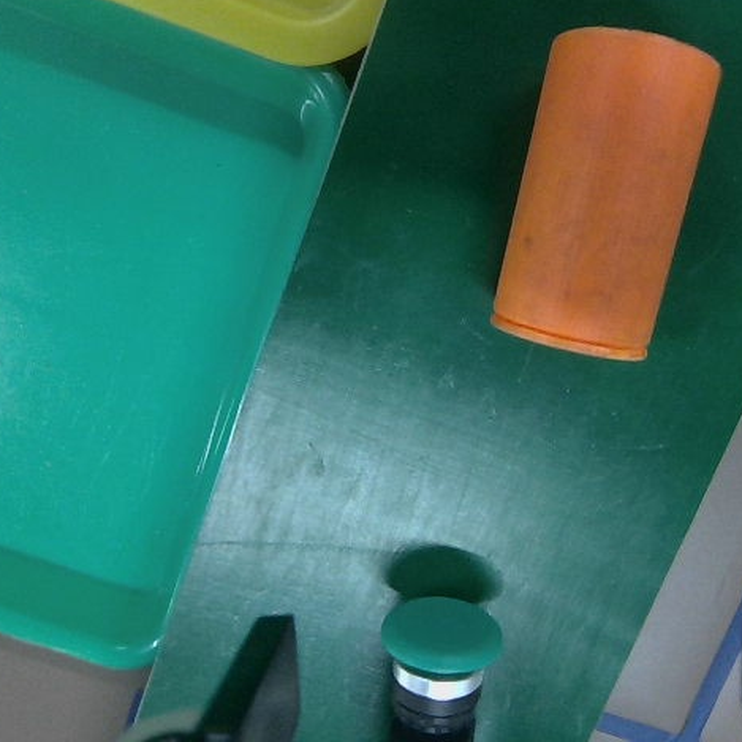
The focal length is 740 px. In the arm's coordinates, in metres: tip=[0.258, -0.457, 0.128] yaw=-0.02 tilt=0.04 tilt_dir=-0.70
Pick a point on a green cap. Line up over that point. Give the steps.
Green cap: pixel (443, 638)
Where the gripper would land: (490, 513)
Offset right in the image ≈ -0.015 m
Offset up in the image ≈ -0.034 m
Image right, in the arm's axes = (cos(yaw), sin(yaw)) = (cos(-0.02), sin(-0.02)) = (1.000, -0.020)
Image up, in the arm's axes = (-sin(yaw), cos(yaw)) = (0.020, 1.000)
Move = offset right × image right + offset up × image up = -0.015 × (1.000, -0.020) + (-0.034) × (0.020, 1.000) = (-0.016, -0.034) m
Target = tip + move = (0.258, -0.457) + (-0.016, -0.034) = (0.242, -0.491) m
Distance to move = √((-0.016)² + (-0.034)²) = 0.038 m
Already lined up (within 0.02 m)? 0.038 ≥ 0.02, so no
